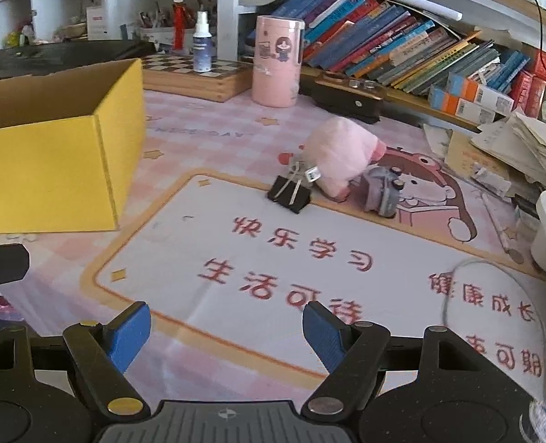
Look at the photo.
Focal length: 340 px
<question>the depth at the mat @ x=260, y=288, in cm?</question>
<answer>Looks like 27.1cm.</answer>
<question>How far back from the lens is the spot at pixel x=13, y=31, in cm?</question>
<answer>Depth: 98.5cm.</answer>
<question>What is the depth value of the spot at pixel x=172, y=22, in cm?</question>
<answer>I'd estimate 83.7cm.</answer>
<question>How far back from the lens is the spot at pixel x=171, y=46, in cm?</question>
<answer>That's 85.1cm.</answer>
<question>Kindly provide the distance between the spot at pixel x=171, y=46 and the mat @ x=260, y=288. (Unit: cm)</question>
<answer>Roughly 84.8cm.</answer>
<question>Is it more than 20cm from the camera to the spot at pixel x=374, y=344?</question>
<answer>no</answer>
